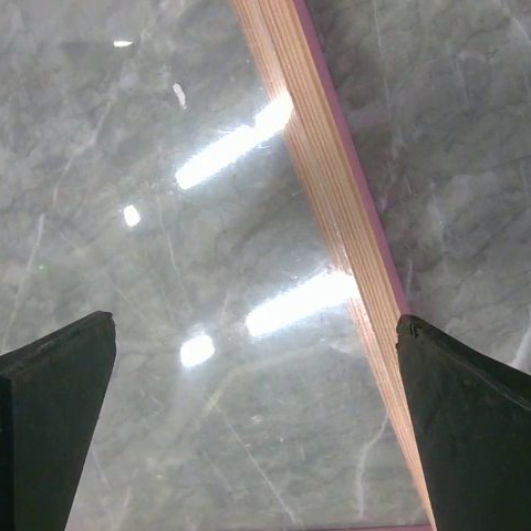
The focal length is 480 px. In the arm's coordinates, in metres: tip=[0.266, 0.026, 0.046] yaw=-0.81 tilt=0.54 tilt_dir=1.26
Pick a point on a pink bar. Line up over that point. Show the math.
Pink bar: at (340, 124)
Where the gripper would land: (285, 273)
Gap right in the image ≈ 0.019 m
Gap up in the image ≈ 0.056 m
Image right, in the arm's axes = (cos(yaw), sin(yaw)) = (cos(-0.81), sin(-0.81)) = (0.689, -0.724)
Image up, in the arm's axes = (-sin(yaw), cos(yaw)) = (0.724, 0.689)
Move = gap right × image right + gap up × image up = 0.019 × (0.689, -0.724) + 0.056 × (0.724, 0.689) = (0.054, 0.025) m
Target = tip + move = (0.266, 0.026) + (0.054, 0.025) = (0.320, 0.051) m
Length of the move = √(0.054² + 0.025²) = 0.060 m
Lined up to begin with (within 0.02 m)? 0.060 ≥ 0.02, so no
